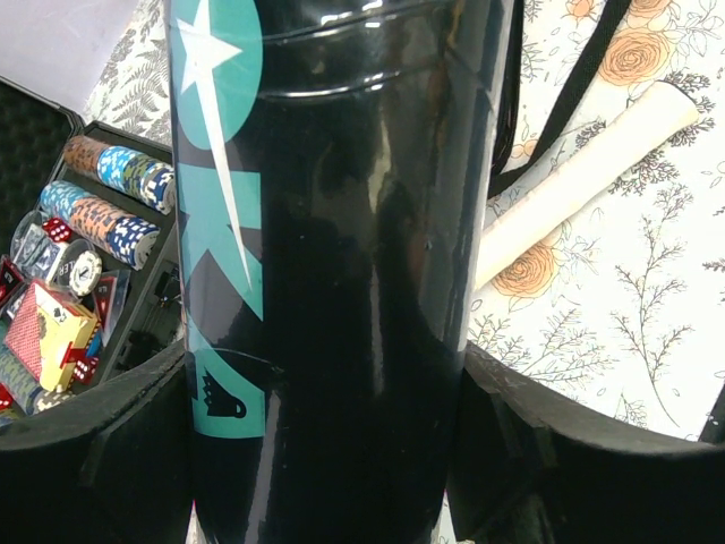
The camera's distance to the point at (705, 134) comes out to 0.279 m.
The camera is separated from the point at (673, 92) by 0.265 m.
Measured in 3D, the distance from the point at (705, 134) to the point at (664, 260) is 0.075 m.
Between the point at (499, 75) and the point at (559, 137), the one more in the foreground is the point at (499, 75).
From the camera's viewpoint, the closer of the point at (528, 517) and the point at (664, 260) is the point at (528, 517).
